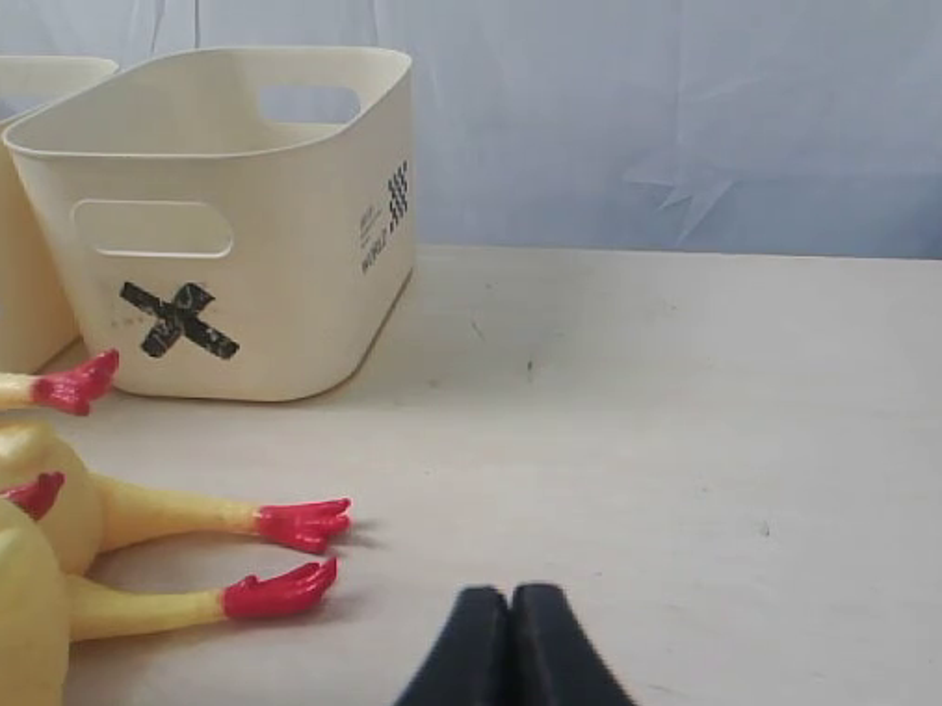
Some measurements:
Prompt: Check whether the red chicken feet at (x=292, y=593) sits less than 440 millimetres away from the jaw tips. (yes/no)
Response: Yes

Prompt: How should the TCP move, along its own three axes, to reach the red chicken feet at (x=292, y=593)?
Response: 83 millimetres to the left, then 125 millimetres down, then 217 millimetres forward

